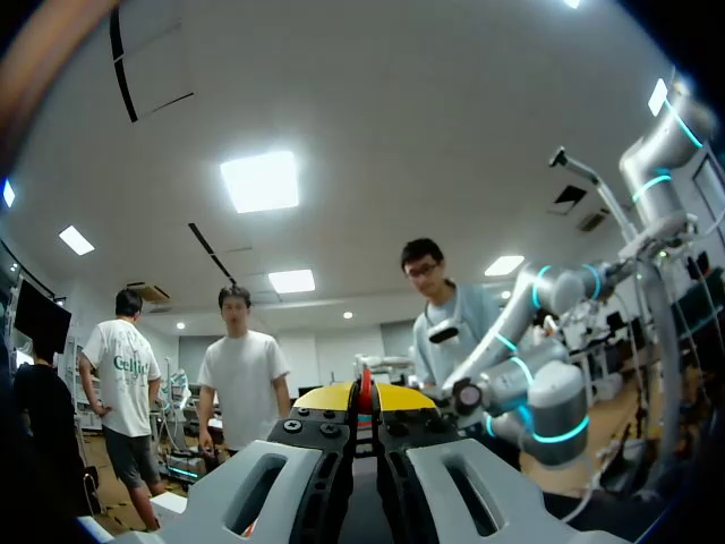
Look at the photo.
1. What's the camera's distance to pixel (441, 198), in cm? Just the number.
225.1
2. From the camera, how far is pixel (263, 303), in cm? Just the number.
376.9
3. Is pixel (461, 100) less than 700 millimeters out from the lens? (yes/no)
No.
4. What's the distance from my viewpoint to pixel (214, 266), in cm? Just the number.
260.7
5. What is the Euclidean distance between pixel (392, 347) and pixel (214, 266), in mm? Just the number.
3554
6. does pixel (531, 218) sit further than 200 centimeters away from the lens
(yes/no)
Yes.
